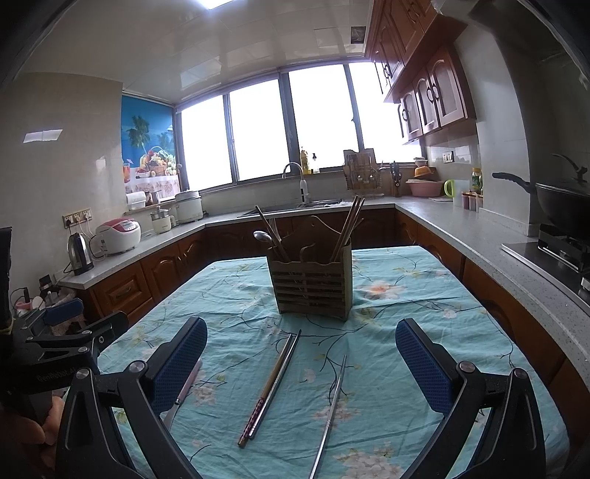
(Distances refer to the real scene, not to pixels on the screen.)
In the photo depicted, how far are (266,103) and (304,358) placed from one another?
2.361m

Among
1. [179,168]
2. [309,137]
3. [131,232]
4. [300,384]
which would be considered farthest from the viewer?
[179,168]

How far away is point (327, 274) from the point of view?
383mm

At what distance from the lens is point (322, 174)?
6.383ft

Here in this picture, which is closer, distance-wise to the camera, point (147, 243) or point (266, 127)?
point (147, 243)

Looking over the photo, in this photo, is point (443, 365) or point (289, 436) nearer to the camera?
point (443, 365)

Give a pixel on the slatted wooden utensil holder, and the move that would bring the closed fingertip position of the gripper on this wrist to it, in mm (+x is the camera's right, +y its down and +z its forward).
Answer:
[312,291], offset (22, 32, 277)

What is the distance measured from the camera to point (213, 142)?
214.5 cm

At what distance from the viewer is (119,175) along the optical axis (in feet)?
4.367

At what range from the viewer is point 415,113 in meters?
1.239

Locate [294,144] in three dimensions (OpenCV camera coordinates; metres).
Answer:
(-0.054, -1.053, 2.034)

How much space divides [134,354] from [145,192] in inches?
78.35

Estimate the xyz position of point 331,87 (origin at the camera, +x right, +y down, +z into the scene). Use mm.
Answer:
(306, -1630, 1779)

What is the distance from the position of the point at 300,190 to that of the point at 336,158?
47.9cm

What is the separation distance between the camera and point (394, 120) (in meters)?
1.788

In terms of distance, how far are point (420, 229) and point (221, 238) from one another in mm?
1384

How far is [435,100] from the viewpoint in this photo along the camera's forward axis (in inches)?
34.89

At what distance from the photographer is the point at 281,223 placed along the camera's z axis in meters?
1.569
